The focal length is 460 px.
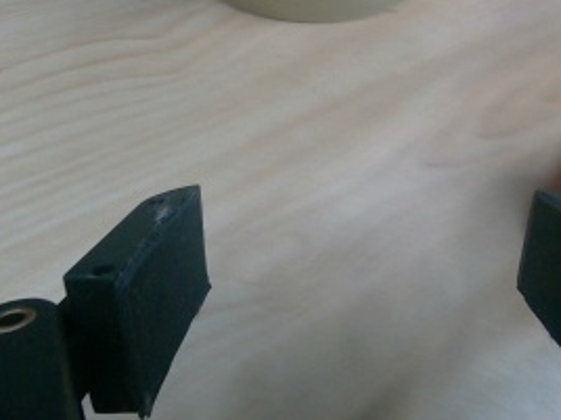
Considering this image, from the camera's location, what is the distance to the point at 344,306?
0.450 ft

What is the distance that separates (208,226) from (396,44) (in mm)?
121

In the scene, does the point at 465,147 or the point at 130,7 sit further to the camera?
the point at 130,7

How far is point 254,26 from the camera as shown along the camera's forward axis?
209 mm

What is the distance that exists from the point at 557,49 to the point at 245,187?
0.527ft

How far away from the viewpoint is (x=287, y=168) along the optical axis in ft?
0.54

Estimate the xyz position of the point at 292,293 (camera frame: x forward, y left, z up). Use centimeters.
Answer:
(14.0, -0.4, -2.6)

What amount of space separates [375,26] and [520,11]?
7.6cm

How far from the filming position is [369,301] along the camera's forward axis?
5.42 inches

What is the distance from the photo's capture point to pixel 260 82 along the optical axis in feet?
0.62

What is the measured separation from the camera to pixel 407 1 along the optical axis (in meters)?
0.22

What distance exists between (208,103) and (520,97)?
0.426 feet

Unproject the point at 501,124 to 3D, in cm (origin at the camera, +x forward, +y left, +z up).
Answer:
(17.4, -8.9, 3.5)

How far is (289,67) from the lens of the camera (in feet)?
0.64

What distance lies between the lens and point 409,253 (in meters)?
0.15

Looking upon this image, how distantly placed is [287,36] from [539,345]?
159mm

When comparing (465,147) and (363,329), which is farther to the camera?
(465,147)

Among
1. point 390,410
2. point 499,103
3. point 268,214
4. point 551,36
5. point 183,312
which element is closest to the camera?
point 183,312

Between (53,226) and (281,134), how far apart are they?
84mm

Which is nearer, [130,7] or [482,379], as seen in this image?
[482,379]

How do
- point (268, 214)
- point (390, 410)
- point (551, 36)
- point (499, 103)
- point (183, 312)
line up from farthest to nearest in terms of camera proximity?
point (551, 36) → point (499, 103) → point (268, 214) → point (390, 410) → point (183, 312)

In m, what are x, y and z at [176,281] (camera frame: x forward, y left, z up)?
(0.086, 0.019, -0.013)

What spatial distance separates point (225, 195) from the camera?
160 mm
